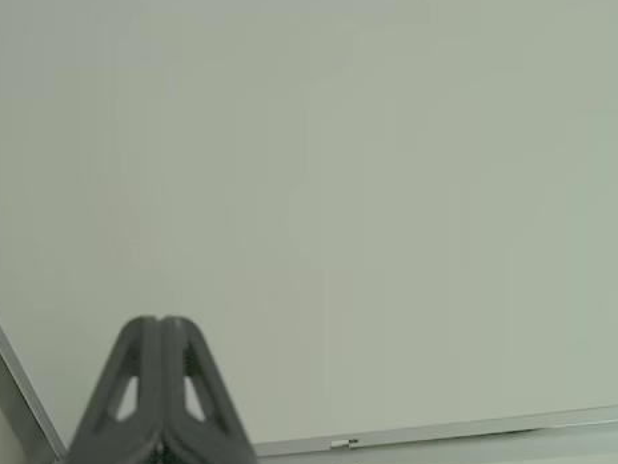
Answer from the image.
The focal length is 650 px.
In this photo, does the surface at [25, 290] lie less than 2000 mm from the point the shot was taken from? yes
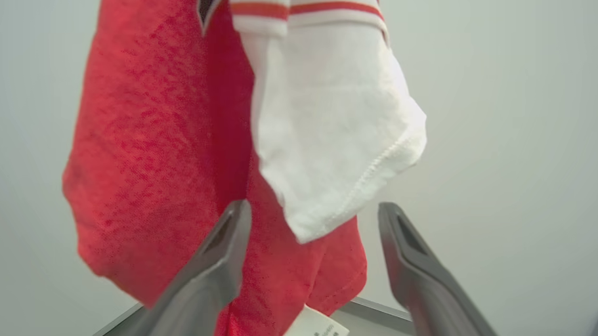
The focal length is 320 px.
In this photo, does the surface at [469, 262] lie less than 400 mm from the point the shot was taken from? no
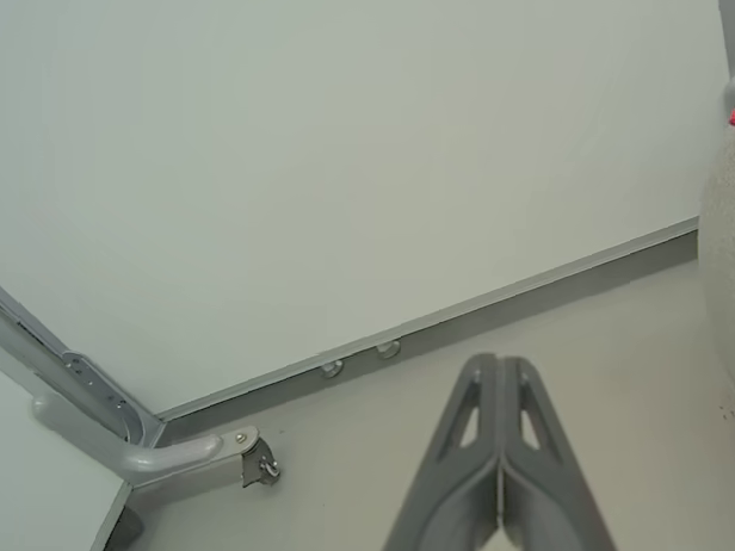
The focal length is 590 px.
In this photo, does the surface at [260, 286] lie less than 430 mm from the point the shot was taken from? no
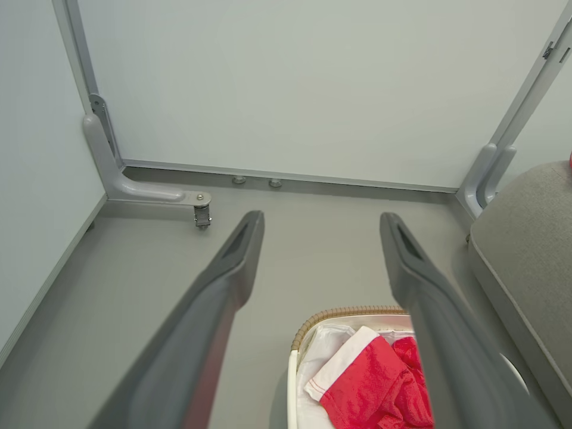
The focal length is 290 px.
In this photo, does the surface at [395, 364] lie less than 200 mm from the point the shot was taken from? no
